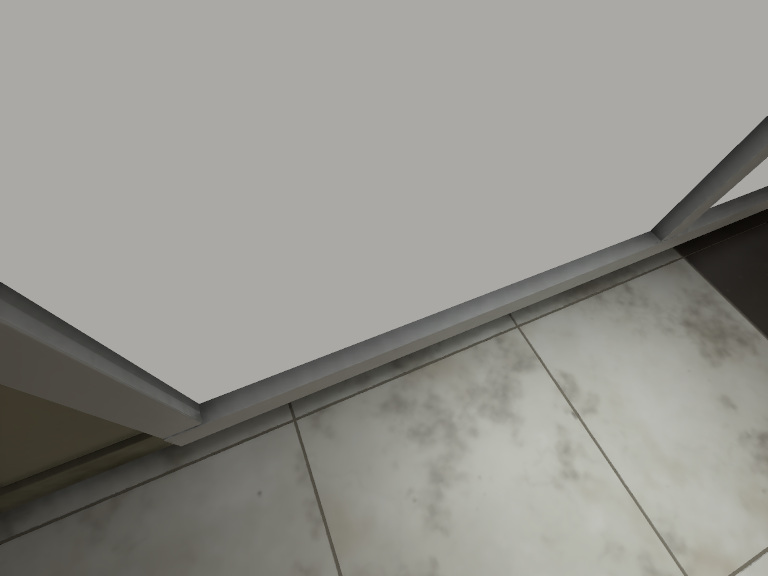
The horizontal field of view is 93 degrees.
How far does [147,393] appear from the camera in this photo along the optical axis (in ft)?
1.191

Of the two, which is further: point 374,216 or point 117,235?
point 374,216

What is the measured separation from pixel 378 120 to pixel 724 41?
33.6 centimetres

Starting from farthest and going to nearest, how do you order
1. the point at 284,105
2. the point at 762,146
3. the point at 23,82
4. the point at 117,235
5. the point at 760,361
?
the point at 760,361 → the point at 762,146 → the point at 117,235 → the point at 284,105 → the point at 23,82

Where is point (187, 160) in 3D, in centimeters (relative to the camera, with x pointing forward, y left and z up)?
(21.3, 11.5, 7.5)

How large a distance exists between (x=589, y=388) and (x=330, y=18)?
2.272ft

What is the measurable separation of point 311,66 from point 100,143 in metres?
0.117

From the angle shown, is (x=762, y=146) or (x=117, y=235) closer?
(x=117, y=235)

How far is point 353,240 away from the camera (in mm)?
340

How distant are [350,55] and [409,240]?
0.652 ft

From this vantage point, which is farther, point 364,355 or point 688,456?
point 688,456

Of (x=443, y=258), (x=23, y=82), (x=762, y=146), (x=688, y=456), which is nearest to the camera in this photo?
(x=23, y=82)

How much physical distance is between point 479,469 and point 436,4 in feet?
1.961

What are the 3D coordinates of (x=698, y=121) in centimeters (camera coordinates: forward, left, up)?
(42.3, -36.6, 19.4)

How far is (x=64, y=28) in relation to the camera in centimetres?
14.8

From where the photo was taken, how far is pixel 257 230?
0.281m

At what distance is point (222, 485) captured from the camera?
0.554 m

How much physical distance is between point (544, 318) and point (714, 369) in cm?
31.7

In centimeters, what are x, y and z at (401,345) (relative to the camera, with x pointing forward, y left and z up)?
(55.0, -2.7, -8.7)

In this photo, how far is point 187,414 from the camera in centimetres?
44.3

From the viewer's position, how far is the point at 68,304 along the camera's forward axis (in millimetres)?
264

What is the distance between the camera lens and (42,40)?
148 mm

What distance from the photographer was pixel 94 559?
1.648 ft
